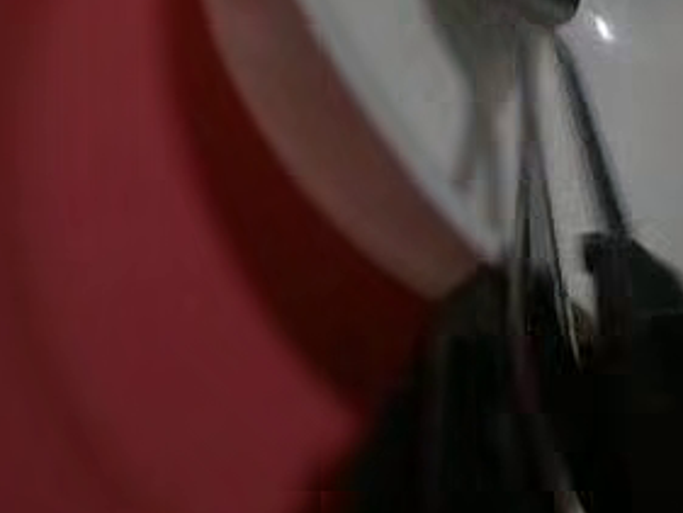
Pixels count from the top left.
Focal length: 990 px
### Tell me whether the surface at (x=501, y=397) is closer to the camera than the surface at (x=166, y=164). Answer yes or no.
Yes.

### What's the distance between the surface at (x=125, y=69) and the surface at (x=166, y=164)?
1.5 centimetres.

### What's the depth of the surface at (x=40, y=8) in this frame?
14.1 centimetres.

### Estimate how far from the lens the surface at (x=13, y=159) is.
13.6 centimetres.

### What distance is the surface at (x=212, y=470) from the camera at?
14.5 centimetres.

